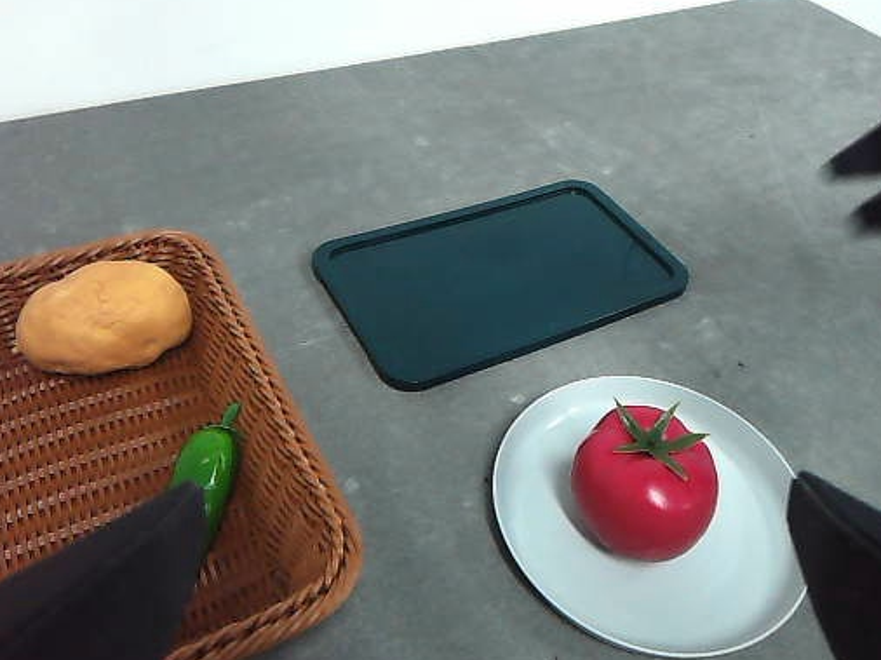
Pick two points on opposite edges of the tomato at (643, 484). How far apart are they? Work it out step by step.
True span ≈ 7.8 cm
Edge pixels: (579, 445), (707, 523)
Span in the image = √((707 - 579)² + (523 - 445)²) = 150 px
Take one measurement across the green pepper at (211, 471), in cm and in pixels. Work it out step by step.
True span ≈ 3.2 cm
Edge pixels: (175, 462), (236, 478)
Span in the image = √((236 - 175)² + (478 - 462)²) = 63 px
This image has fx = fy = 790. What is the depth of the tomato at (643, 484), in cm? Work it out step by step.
Distance = focal length × true span / span in the image = 790 × 7.8 / 150 = 41.1 cm
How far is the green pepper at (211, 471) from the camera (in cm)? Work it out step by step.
Distance = focal length × true span / span in the image = 790 × 3.2 / 63 = 40.1 cm
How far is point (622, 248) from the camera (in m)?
0.656
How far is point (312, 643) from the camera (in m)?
0.396
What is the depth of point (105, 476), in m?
0.441
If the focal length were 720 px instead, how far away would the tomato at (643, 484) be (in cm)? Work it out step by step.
Distance = focal length × true span / span in the image = 720 × 7.8 / 150 = 37.4 cm
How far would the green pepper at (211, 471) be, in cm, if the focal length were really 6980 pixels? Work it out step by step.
Distance = focal length × true span / span in the image = 6980 × 3.2 / 63 = 354.5 cm
